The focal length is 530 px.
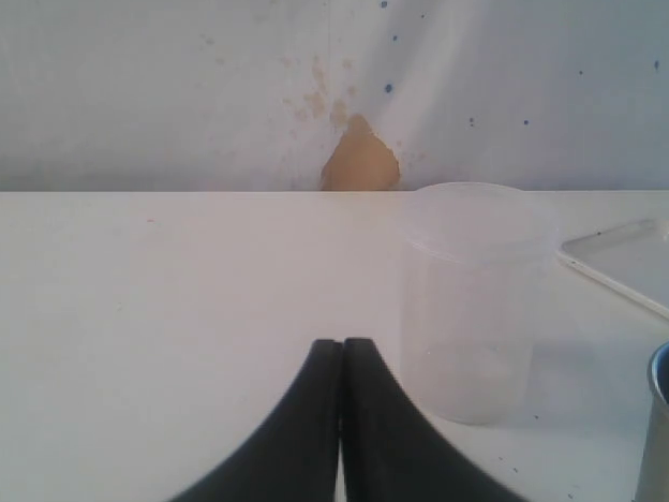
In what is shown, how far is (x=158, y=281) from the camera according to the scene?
0.454 meters

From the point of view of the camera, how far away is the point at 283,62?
560 millimetres

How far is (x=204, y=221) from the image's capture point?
558 millimetres

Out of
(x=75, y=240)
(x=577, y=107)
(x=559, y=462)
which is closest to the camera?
(x=559, y=462)

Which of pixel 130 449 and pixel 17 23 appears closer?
pixel 130 449

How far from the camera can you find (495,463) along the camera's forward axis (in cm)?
29.8

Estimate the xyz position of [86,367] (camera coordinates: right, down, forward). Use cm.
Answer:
(-16.7, 7.8, 36.1)

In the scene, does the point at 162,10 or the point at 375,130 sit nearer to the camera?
the point at 162,10

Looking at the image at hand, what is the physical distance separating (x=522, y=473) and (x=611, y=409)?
3.36 inches

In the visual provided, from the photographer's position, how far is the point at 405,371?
340mm

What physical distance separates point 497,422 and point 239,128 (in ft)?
1.371

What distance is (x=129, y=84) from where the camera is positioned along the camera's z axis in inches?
22.39

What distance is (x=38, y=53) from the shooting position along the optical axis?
551 mm

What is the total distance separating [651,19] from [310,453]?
0.638m

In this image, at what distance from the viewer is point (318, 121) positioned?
0.594m

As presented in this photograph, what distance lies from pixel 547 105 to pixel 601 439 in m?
0.397

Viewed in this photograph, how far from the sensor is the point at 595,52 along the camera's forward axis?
0.562 metres

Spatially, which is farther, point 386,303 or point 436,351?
point 386,303

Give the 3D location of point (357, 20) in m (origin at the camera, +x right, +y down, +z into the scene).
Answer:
(0.024, -0.239, 0.541)

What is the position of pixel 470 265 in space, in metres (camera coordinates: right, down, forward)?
(0.069, 0.007, 0.268)

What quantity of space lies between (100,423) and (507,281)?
9.72 inches

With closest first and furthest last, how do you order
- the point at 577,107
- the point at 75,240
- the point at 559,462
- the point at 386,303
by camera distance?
1. the point at 559,462
2. the point at 386,303
3. the point at 75,240
4. the point at 577,107

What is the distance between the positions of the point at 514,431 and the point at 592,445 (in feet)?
0.141
